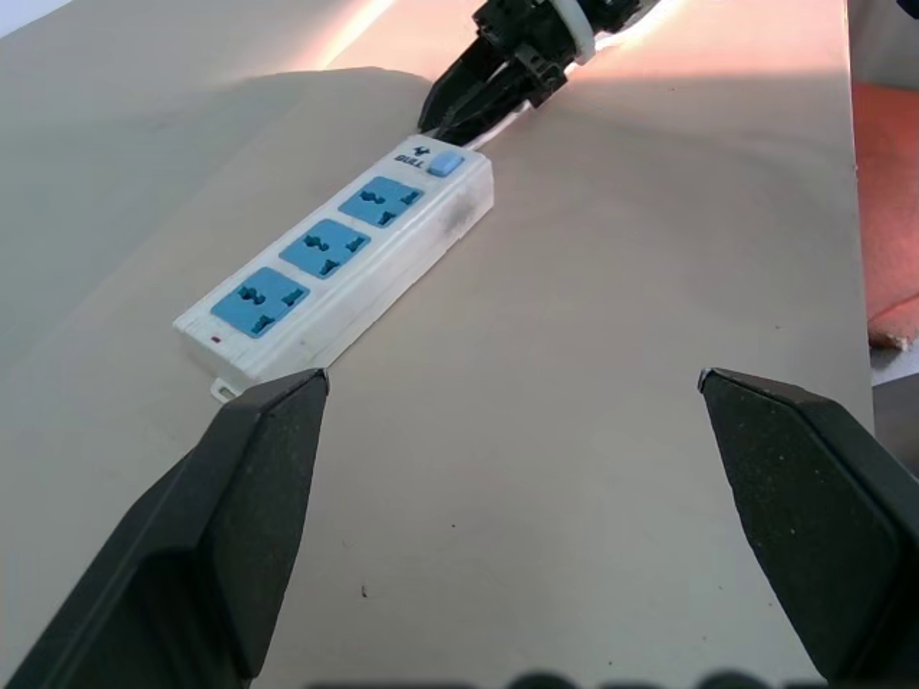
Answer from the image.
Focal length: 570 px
End to end, the power strip spans about 177 mm.
The distance between the lens and the power strip is 252 mm.
The power strip measures 65 mm across.
